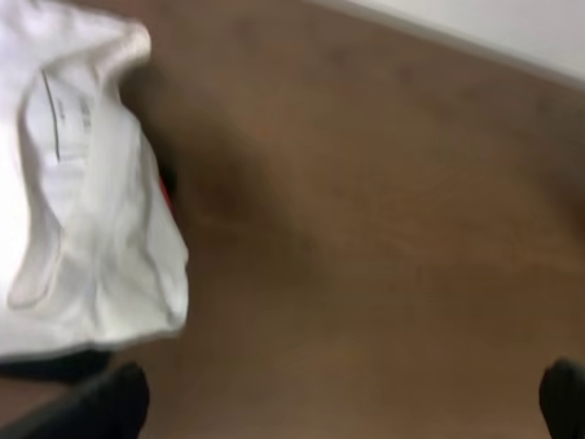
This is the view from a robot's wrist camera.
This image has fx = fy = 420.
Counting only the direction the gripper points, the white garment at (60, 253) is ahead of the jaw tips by 4.8 inches.
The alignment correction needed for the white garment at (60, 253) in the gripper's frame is 5.9 inches to the left and 1.3 inches down.
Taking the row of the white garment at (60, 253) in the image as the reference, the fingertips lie below it.
